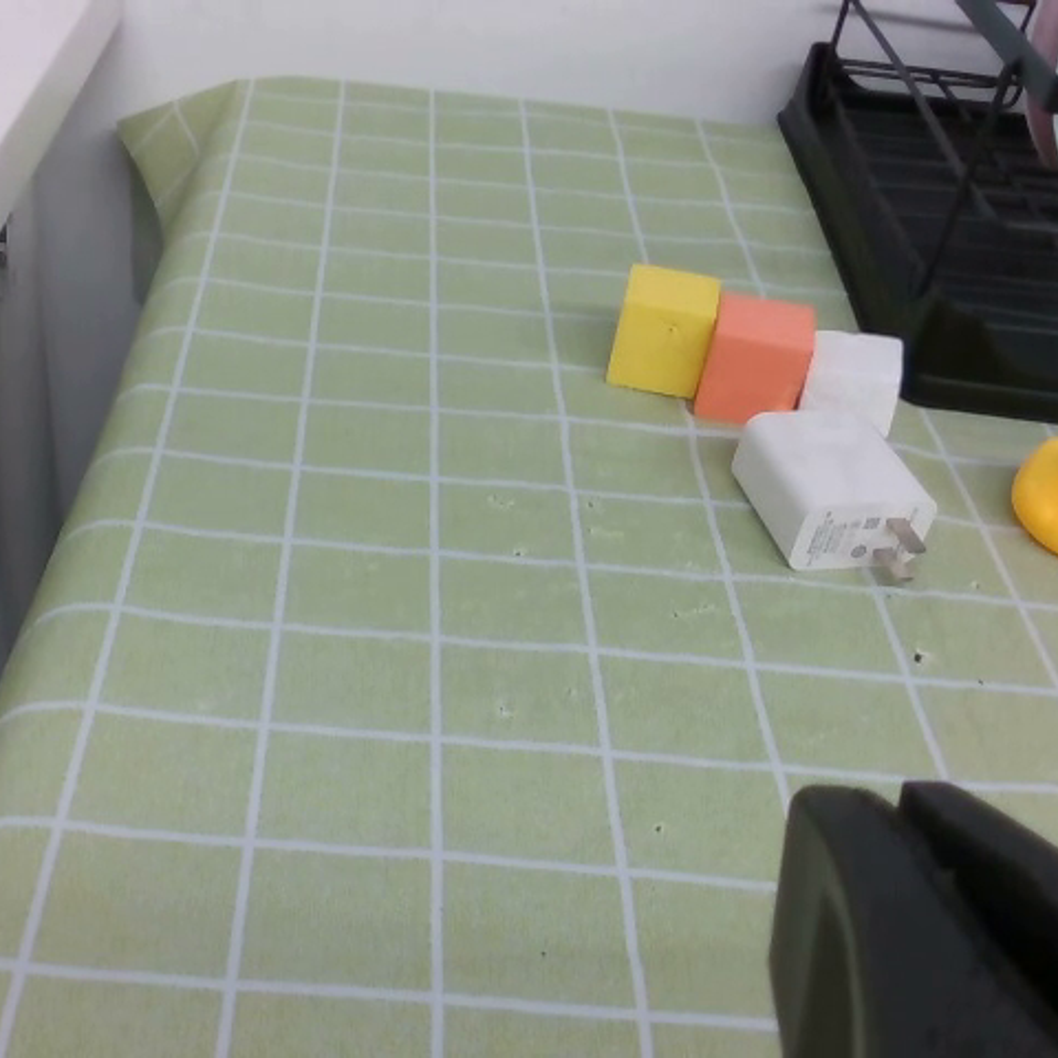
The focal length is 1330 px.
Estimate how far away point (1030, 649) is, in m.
0.42
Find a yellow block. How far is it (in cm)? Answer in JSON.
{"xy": [664, 329], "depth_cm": 50.8}
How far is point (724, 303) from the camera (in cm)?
50.8
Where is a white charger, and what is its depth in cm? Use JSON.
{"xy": [829, 492], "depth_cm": 43.6}
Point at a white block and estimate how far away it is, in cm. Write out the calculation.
Position in the image: (856, 375)
Edges: (810, 367), (900, 389)
Apparent span = sqrt((900 - 810)**2 + (389 - 367)**2) = 93 px
True span ~ 3.3 cm
Distance from the camera = focal length * true span / apparent span = 1330 * 3.3 / 93 = 47.2 cm
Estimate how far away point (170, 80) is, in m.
0.77
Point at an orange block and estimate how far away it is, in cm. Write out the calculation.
Position in the image: (757, 355)
Edges: (743, 421), (773, 299)
Apparent span = sqrt((773 - 743)**2 + (421 - 299)**2) = 126 px
True span ~ 4.7 cm
Distance from the camera = focal length * true span / apparent span = 1330 * 4.7 / 126 = 49.6 cm
